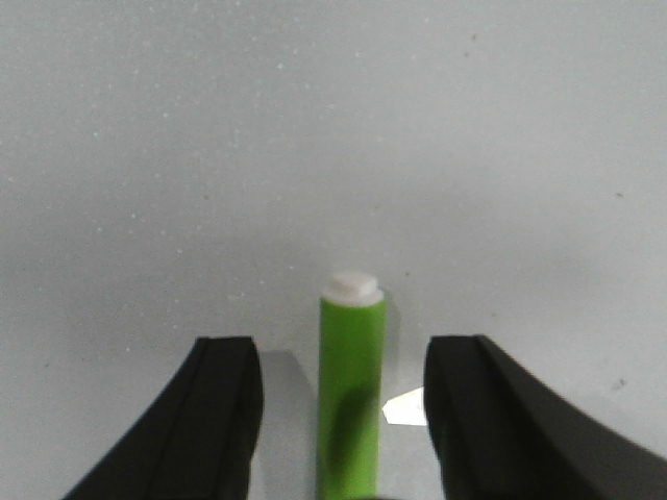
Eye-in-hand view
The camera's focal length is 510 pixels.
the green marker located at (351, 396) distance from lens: 12.5 cm
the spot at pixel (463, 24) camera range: 12.5 cm
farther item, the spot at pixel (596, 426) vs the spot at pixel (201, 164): the spot at pixel (201, 164)
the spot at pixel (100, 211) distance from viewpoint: 13.3 cm
